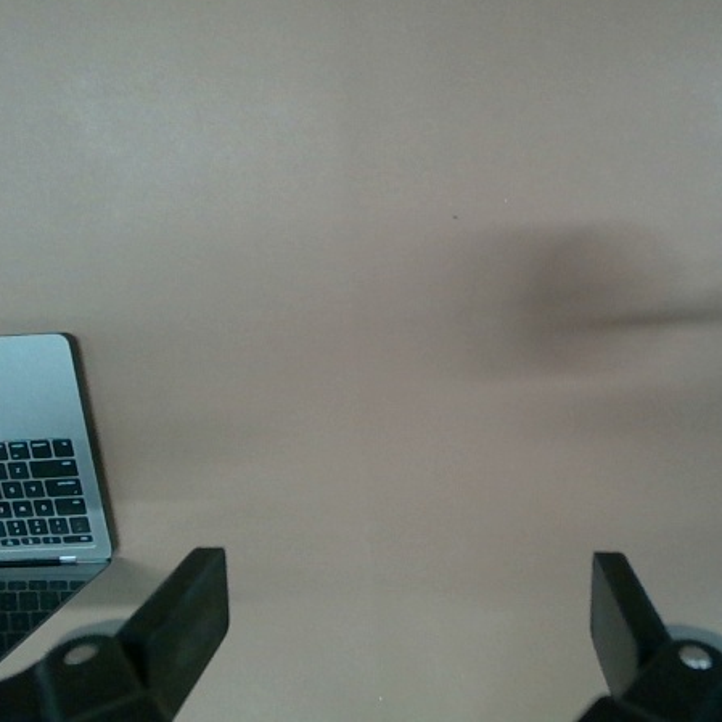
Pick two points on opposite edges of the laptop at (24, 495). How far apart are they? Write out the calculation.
Physical size ≈ 23.5 cm
Edges: (24, 335), (24, 637)
Size in the image = 637 − 335 = 302 px
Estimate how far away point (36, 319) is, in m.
0.515
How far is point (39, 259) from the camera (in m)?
0.504
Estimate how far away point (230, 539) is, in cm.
56.2
